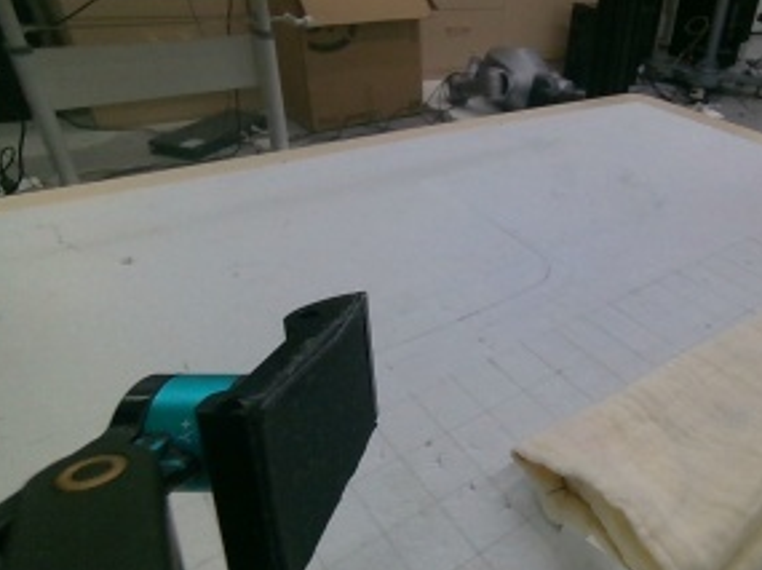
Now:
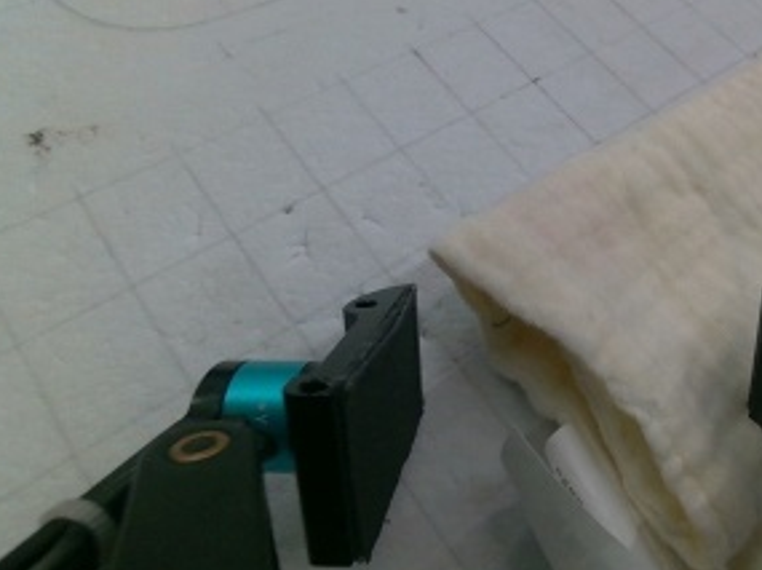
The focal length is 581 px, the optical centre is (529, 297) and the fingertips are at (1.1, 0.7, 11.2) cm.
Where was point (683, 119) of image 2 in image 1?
[641, 385]
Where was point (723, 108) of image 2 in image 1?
[663, 378]
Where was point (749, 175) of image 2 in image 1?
[682, 410]
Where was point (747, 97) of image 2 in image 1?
[676, 371]
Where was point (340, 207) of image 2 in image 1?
[457, 441]
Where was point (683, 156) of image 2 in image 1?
[643, 403]
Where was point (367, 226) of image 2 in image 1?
[472, 450]
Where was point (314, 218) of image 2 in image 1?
[443, 447]
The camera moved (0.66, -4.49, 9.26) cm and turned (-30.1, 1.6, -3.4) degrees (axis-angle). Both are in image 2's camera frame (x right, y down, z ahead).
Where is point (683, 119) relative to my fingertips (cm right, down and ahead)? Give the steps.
Match in image 1: (641, 385)
Lens distortion: small
Corrected for the turn = (641, 385) rotated by (30.1, -1.6, 3.4) degrees = (634, 76)
Shift in x = 634 − 683 = -49 px
Pixels from centre = 634 − 529 = 105 px
Depth = (focal length × move right − pixels from centre × move ahead) / shift = (581 × 0.66 − 105 × 9.26) / (-49) = (383.46 − 972.3) / (-49) = -588.84 / (-49) = 12.0 cm
Right of the camera = (x − centre x) × depth / focal length = (683 − 529) × 12.0 / 581 = 3.2 cm
Down from the camera = (y − centre y) × depth / focal length = (119 − 297) × 12.0 / 581 = -3.7 cm
From the fingertips = (right, down, depth) − fingertips = (3.2, -3.7, 12.0) − (1.1, 0.7, 11.2) = (2.1, -4.4, 0.8) cm
Would the fingertips close on that exact spot? no
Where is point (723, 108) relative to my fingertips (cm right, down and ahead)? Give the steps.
Match in image 1: (663, 378)
Lens distortion: small
Corrected for the turn = (663, 378) rotated by (30.1, -1.6, 3.4) degrees = (658, 69)
Shift in x = 658 − 723 = -65 px
Pixels from centre = 658 − 529 = 129 px
Depth = (focal length × move right − pixels from centre × move ahead) / shift = (581 × 0.66 − 129 × 9.26) / (-65) = (383.46 − 1194.54) / (-65) = -811.08 / (-65) = 12.5 cm
Right of the camera = (x − centre x) × depth / focal length = (723 − 529) × 12.5 / 581 = 4.2 cm
Down from the camera = (y − centre y) × depth / focal length = (108 − 297) × 12.5 / 581 = -4.1 cm
From the fingertips = (right, down, depth) − fingertips = (4.2, -4.1, 12.5) − (1.1, 0.7, 11.2) = (3.1, -4.8, 1.3) cm
Would the fingertips close on that exact spot? no
